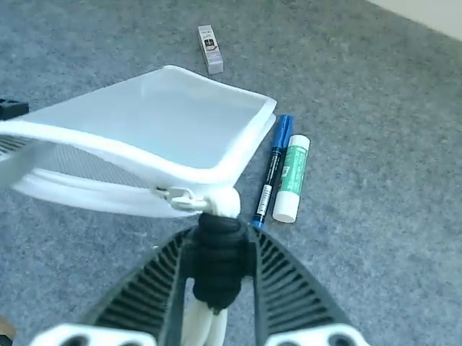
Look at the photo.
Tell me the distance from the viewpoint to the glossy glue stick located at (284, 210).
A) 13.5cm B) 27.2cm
B) 27.2cm
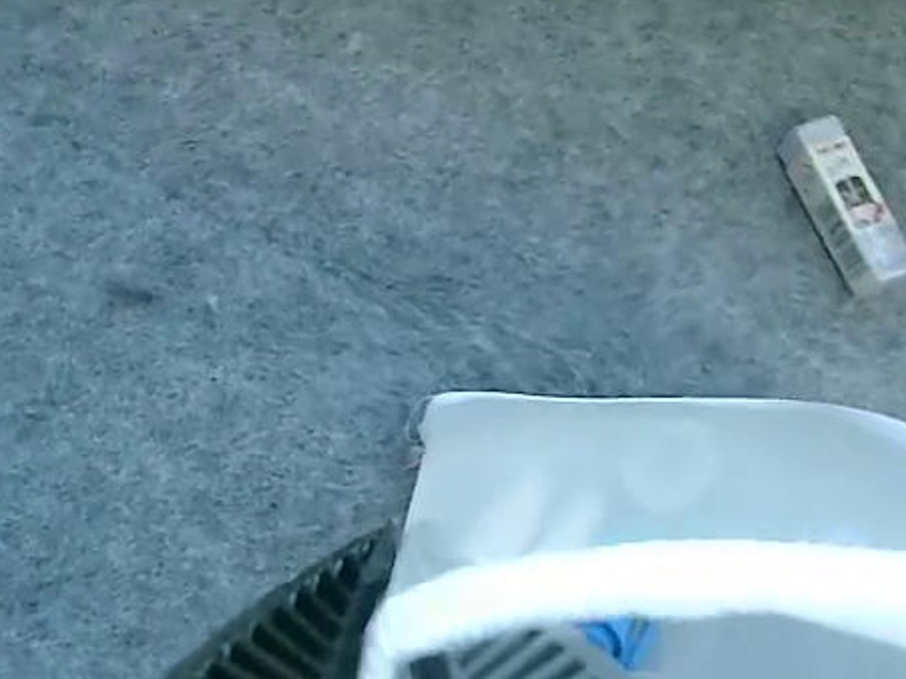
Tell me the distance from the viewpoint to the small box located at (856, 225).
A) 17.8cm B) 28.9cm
B) 28.9cm
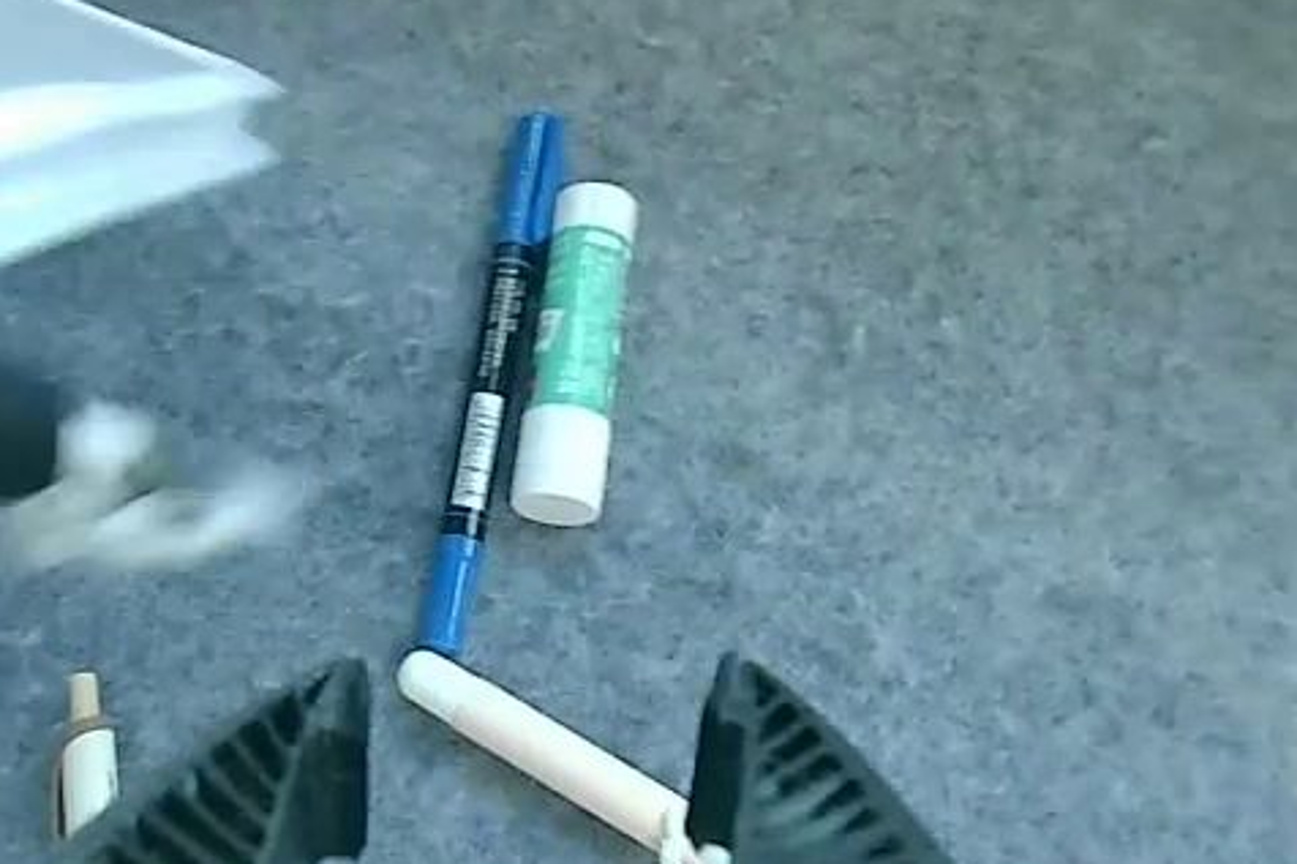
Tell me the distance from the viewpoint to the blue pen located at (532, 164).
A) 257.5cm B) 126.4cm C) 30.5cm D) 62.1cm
C) 30.5cm
